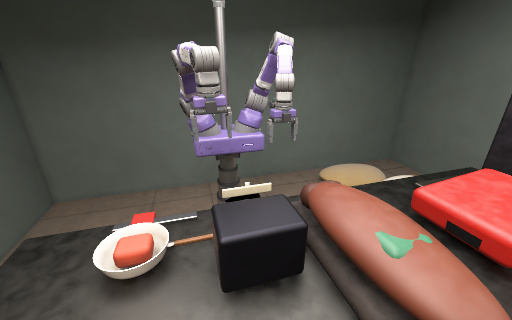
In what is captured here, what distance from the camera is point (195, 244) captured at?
30.46 inches

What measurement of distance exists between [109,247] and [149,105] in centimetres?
194.9

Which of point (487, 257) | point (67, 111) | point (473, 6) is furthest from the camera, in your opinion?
point (473, 6)

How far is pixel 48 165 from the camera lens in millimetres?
2283

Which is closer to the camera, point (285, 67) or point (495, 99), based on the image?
point (285, 67)

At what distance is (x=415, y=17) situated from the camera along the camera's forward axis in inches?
111.83

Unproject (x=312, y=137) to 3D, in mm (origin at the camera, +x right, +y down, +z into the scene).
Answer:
(750, -298, 3043)

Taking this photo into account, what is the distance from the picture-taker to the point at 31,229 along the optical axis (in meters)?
2.032

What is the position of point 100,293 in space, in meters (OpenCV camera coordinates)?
(-0.411, 0.353, 0.606)

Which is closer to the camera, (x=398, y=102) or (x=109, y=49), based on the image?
(x=109, y=49)

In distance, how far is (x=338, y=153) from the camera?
128.43 inches

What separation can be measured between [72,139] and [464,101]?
4.153m

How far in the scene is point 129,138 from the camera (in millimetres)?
2406

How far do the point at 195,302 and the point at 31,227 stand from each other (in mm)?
2372

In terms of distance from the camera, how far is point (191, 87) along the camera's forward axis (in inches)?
39.96

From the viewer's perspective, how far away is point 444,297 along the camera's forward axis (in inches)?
16.81

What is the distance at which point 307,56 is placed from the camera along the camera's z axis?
8.631 ft

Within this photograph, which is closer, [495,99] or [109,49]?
[109,49]

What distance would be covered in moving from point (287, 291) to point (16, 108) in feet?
8.984

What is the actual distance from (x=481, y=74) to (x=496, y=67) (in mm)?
125

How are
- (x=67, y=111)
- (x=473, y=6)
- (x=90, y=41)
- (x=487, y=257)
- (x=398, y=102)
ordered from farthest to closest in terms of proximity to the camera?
(x=398, y=102), (x=473, y=6), (x=67, y=111), (x=90, y=41), (x=487, y=257)

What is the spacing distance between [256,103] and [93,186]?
2228 mm

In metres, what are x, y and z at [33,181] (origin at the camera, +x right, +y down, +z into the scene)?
(-2.074, 0.200, 2.138)
